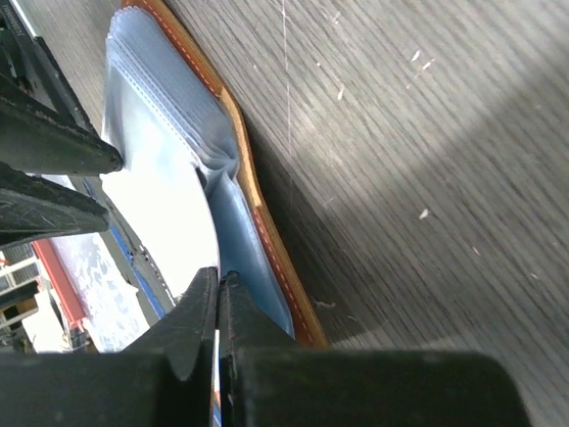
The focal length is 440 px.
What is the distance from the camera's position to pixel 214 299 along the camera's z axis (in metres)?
0.111

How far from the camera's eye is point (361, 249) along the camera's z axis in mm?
126

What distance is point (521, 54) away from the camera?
78 mm

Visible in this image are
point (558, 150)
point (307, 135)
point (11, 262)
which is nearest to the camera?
point (558, 150)

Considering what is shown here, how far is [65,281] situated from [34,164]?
1.774ft

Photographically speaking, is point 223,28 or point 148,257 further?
point 148,257

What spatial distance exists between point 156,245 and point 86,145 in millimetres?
51

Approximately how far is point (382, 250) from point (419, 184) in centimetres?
2.4

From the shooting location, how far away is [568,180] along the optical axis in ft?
0.264

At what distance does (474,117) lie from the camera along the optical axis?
8.8 centimetres

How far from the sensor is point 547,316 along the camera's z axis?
92 millimetres

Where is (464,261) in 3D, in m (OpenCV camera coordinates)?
(0.039, 0.010, 0.102)

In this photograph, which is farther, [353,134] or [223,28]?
[223,28]

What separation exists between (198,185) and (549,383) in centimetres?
10.1

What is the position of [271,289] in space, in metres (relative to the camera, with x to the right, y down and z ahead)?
(-0.004, 0.023, 0.134)

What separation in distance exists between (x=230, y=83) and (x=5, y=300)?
4.097 meters

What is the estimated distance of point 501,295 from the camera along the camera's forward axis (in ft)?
0.322

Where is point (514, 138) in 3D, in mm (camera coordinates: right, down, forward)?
(40, -13, 84)

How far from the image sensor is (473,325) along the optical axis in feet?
0.350

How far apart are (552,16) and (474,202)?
3.5cm

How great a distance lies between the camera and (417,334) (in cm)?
12.2

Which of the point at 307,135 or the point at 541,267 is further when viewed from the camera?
the point at 307,135

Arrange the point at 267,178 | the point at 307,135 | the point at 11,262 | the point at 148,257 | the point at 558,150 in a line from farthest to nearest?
the point at 11,262, the point at 148,257, the point at 267,178, the point at 307,135, the point at 558,150
